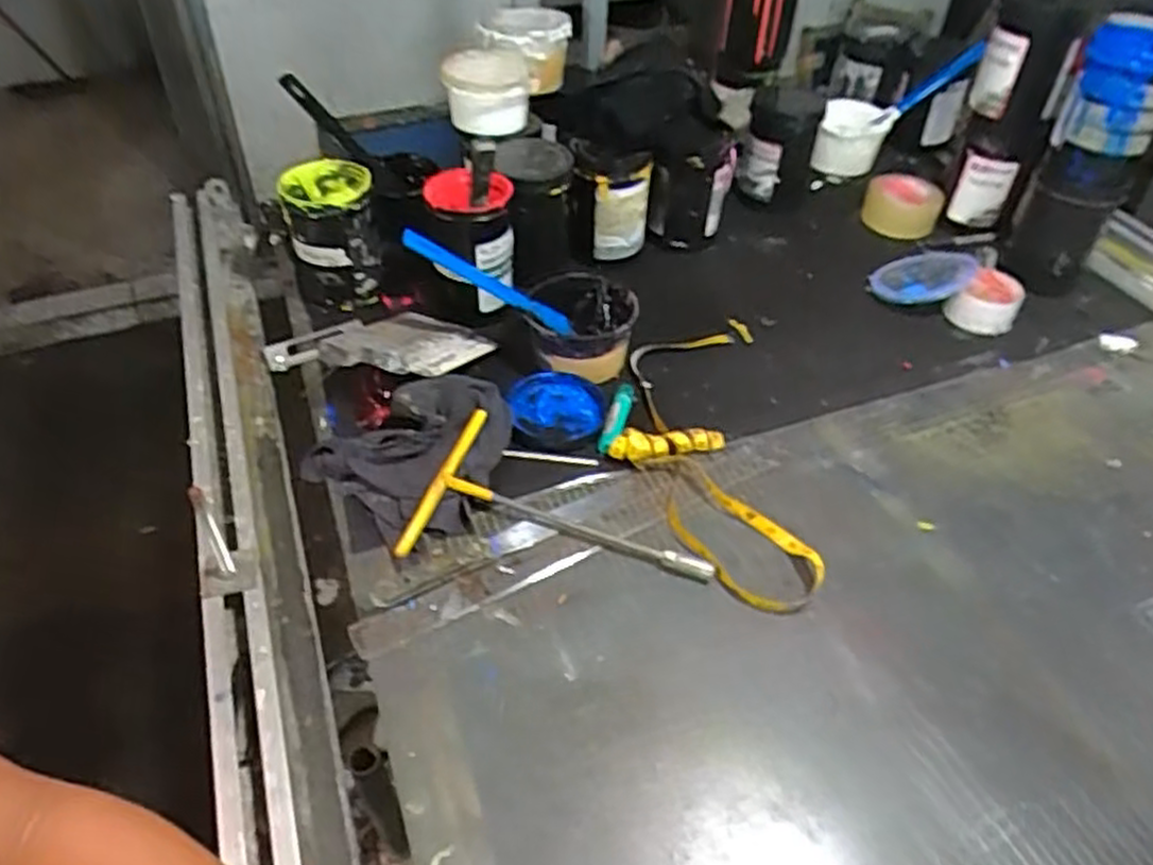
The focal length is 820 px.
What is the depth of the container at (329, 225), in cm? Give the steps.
Endpoints: (322, 157), (341, 311)
True span ≈ 19.5 cm
Span in the image = √((341 − 322)² + (311 − 157)²) = 155 px
Distance from the camera = focal length × true span / span in the image = 820 × 19.5 / 155 = 103.2 cm
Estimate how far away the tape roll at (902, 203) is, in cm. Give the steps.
Endpoints: (861, 207), (942, 207)
True span ≈ 12.4 cm
Span in the image = 942 − 861 = 81 px
Distance from the camera = focal length × true span / span in the image = 820 × 12.4 / 81 = 125.5 cm
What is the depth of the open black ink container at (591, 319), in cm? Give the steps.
Endpoints: (524, 317), (638, 317)
True span ≈ 13.9 cm
Span in the image = 638 − 524 = 114 px
Distance from the camera = focal length × true span / span in the image = 820 × 13.9 / 114 = 100.0 cm
